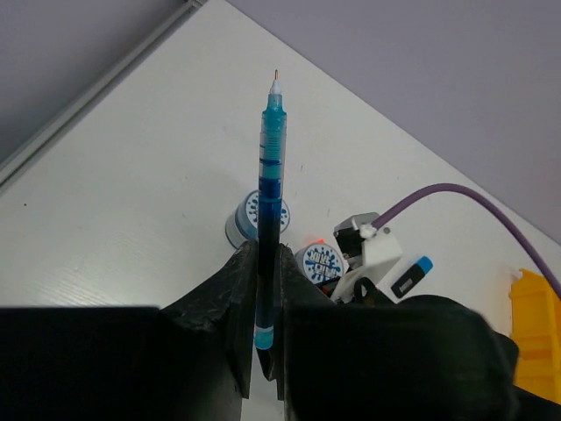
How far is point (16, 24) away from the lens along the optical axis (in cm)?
33.4

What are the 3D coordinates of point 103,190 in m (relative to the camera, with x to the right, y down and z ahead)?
(-0.216, -0.028, 0.417)

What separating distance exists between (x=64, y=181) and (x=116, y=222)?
3.00 inches

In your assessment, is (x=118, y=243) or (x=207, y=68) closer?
(x=118, y=243)

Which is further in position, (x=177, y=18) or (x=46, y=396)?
(x=177, y=18)

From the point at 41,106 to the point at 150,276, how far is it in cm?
25.6

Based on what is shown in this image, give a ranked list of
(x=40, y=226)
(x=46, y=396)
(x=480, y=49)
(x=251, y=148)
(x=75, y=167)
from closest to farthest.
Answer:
(x=46, y=396) → (x=40, y=226) → (x=75, y=167) → (x=251, y=148) → (x=480, y=49)

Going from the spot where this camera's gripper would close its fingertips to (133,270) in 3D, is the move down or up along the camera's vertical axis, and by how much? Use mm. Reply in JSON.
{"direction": "down", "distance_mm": 49}

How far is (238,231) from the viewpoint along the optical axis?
1.429 ft

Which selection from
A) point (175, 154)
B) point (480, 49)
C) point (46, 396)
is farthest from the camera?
point (480, 49)

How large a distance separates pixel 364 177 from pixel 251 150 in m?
0.225

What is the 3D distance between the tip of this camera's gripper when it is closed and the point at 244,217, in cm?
27.0

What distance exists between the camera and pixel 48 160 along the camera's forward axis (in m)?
0.402

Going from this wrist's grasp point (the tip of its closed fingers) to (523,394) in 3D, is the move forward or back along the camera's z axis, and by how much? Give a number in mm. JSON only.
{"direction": "forward", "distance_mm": 77}

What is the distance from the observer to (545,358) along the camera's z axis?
575 millimetres

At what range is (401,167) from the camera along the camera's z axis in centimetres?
70.5

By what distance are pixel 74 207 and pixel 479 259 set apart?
0.722 m

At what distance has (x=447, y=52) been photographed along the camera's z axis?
611 mm

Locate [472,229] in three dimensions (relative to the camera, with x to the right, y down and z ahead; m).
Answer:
(0.411, 0.034, 0.731)

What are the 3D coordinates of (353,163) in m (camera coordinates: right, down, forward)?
(0.137, -0.093, 0.643)

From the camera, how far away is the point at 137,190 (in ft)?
1.431

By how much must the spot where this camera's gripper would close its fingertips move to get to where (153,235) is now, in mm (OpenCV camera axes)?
(-150, 10, 274)

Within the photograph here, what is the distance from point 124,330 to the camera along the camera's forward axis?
0.108 feet

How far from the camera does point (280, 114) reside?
0.122 metres

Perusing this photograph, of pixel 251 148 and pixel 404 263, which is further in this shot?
pixel 404 263

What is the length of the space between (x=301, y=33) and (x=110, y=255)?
54.5cm

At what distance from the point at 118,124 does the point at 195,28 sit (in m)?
0.256
